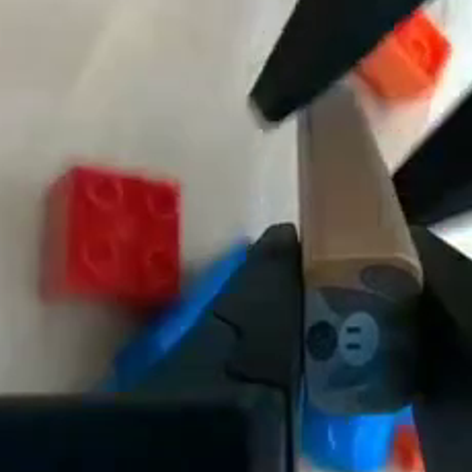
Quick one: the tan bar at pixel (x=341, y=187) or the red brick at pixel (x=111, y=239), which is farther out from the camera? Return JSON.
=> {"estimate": "red brick"}
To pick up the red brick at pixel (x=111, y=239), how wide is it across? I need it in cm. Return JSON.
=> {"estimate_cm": 3.4}
